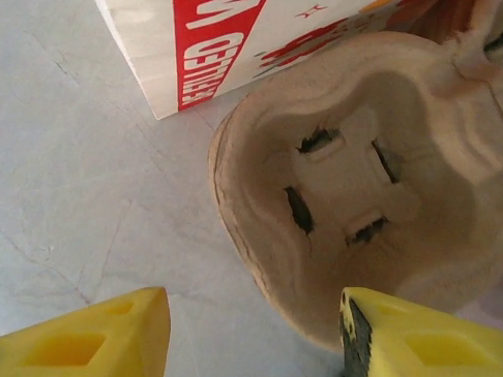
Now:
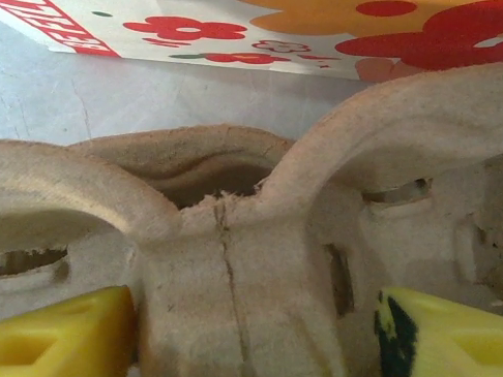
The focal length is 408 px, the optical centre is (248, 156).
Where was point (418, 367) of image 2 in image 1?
on the gripper
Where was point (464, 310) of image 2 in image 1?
on the gripper
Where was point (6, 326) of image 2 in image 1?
on the gripper
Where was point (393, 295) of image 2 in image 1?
on the gripper
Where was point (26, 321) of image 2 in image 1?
on the gripper
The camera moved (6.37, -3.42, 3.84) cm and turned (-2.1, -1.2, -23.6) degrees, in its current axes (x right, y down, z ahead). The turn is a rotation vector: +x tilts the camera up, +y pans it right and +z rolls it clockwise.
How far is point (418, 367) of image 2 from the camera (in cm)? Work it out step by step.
Same point in image 1: it moves with the camera, so can't triangulate
Depth ≈ 7.2 cm
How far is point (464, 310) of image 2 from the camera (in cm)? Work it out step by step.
Same point in image 1: it moves with the camera, so can't triangulate
Depth ≈ 7.7 cm
